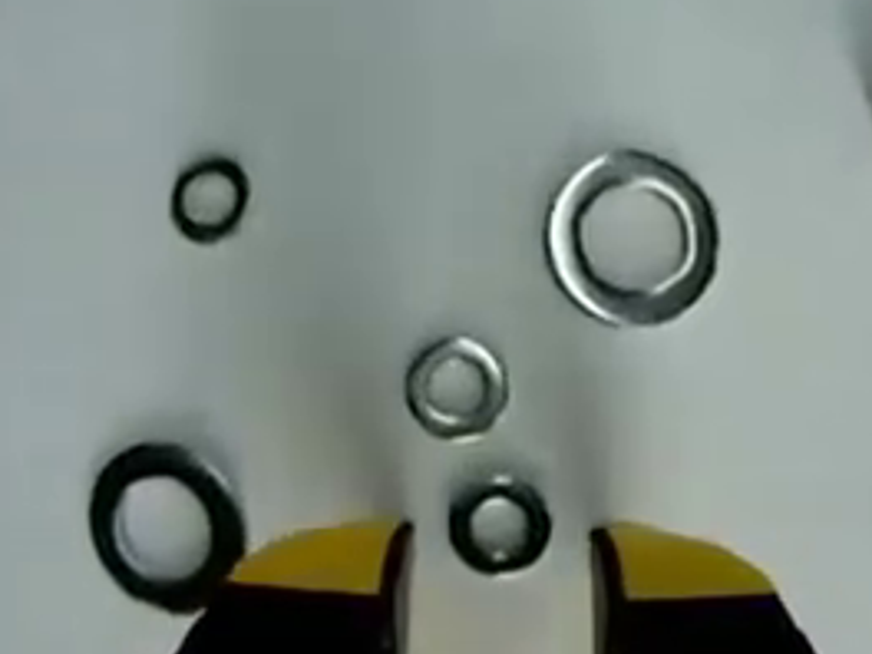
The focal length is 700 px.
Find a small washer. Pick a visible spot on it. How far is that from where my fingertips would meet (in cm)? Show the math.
Where the fingertips would meet: at (490, 546), depth ≈ 12.5 cm
Small washer: at (457, 351), depth ≈ 13.0 cm
Forward = object depth - fingertip depth = 13.0 - 12.5 = 0.5 cm
Right of the fingertips ≈ -0.6 cm
Down from the fingertips ≈ -3.8 cm
Distance = √(forward² + right² + down²) = √(0.5² + (-0.6)² + (-3.8)²) = 3.9 cm
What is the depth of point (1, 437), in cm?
12.5
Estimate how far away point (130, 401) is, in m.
0.128
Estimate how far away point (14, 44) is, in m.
0.152
